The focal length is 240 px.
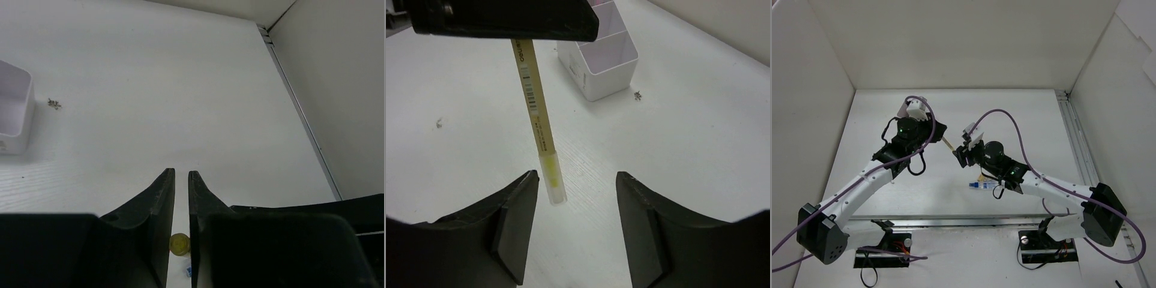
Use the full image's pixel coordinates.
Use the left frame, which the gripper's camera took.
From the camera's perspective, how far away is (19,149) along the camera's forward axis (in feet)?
1.003

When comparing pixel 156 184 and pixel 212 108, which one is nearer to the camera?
pixel 156 184

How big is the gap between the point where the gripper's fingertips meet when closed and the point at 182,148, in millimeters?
305

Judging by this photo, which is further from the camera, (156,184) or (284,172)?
(284,172)

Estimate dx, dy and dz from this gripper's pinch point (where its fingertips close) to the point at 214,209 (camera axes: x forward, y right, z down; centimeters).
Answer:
(-6.5, 1.4, 0.5)

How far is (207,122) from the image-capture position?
50.7 centimetres

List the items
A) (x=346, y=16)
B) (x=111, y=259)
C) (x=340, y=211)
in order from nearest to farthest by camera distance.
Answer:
(x=111, y=259), (x=340, y=211), (x=346, y=16)

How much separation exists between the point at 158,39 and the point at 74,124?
0.910 feet

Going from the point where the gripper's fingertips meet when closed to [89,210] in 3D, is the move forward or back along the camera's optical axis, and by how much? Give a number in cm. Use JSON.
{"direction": "forward", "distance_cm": 19.2}

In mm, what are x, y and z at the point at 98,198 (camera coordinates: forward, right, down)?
(353, -138, 77)

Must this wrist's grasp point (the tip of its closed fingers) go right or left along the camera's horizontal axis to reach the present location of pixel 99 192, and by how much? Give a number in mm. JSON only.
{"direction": "left", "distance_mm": 132}

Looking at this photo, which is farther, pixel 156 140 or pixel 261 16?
pixel 261 16

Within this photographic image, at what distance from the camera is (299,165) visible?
607mm

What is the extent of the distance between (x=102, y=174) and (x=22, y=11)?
0.311 meters

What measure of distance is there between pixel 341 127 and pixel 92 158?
708mm

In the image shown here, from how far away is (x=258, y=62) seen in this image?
0.684m

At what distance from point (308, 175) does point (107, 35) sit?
58.0 cm

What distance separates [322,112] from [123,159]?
2.151 feet

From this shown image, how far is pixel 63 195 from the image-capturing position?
1.089 ft

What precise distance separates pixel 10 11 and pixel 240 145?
1.603ft

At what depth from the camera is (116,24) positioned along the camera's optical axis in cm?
48.0

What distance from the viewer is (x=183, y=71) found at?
0.525m

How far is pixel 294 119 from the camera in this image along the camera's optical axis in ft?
2.190

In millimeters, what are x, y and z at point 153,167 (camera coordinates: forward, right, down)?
(413, -63, 35)

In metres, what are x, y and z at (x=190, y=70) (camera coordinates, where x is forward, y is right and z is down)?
(0.537, 0.002, -0.177)

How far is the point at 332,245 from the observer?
0.031 meters

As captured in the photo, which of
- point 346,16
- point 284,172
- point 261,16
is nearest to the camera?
point 284,172
